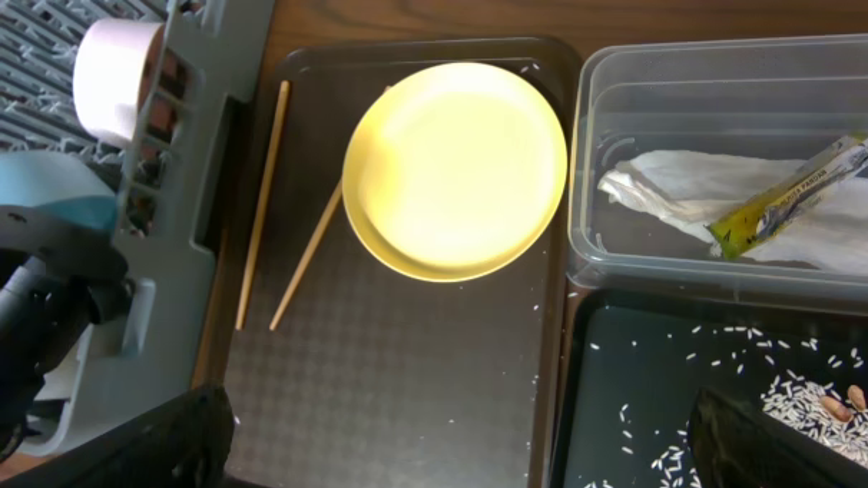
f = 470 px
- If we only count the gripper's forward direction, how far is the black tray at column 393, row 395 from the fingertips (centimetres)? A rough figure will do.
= 22
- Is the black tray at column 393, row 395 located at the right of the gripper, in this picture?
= no
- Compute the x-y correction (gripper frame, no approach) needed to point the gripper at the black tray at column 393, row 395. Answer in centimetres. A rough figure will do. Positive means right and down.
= [-5, 18]
